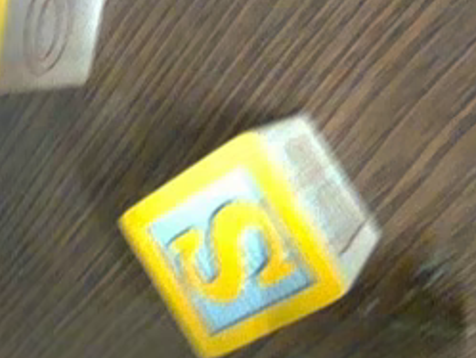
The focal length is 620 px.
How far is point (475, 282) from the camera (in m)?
0.120
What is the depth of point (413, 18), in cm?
11.6
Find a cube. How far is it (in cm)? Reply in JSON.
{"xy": [251, 234], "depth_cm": 10.1}
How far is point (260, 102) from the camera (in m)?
0.130
